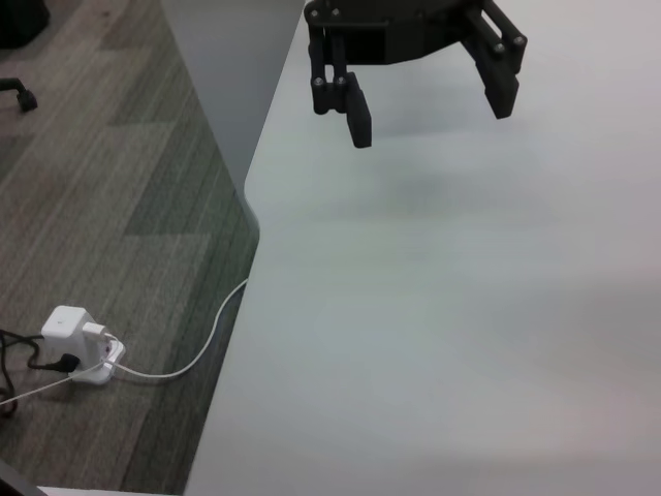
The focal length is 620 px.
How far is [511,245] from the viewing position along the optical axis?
370 millimetres

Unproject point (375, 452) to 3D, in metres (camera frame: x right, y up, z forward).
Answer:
(0.018, -0.096, 0.298)

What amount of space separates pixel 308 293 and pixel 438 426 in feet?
0.371

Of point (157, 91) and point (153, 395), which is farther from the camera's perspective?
point (157, 91)

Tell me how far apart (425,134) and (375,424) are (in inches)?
9.08

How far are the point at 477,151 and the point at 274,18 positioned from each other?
18.69 inches

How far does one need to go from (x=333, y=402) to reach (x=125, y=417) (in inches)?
40.82

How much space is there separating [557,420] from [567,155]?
193 mm

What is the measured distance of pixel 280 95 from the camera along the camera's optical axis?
1.736 feet

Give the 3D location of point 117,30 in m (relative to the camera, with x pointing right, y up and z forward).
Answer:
(-0.869, 0.864, 2.491)

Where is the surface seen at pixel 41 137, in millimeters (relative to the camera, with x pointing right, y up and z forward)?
(-947, 358, 2023)

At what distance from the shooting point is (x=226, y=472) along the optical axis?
0.305m

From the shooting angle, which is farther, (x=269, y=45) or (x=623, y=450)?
(x=269, y=45)

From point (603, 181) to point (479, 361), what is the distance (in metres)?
0.154

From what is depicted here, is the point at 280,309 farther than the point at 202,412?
No

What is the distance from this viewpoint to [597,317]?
12.84 inches

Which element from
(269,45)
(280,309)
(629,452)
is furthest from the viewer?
(269,45)

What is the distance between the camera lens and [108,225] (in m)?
1.668

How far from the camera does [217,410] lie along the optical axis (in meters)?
0.329

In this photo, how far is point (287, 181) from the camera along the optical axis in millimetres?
448

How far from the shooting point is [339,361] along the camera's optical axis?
336 mm

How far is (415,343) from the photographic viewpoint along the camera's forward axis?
335 mm

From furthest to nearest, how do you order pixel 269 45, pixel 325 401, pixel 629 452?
pixel 269 45, pixel 325 401, pixel 629 452
